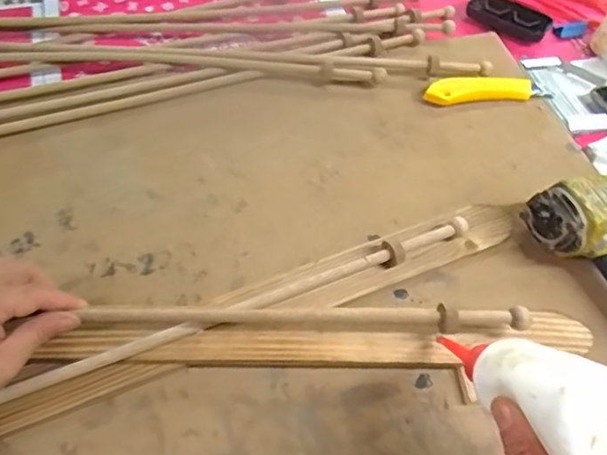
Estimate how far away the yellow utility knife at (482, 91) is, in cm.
66.7
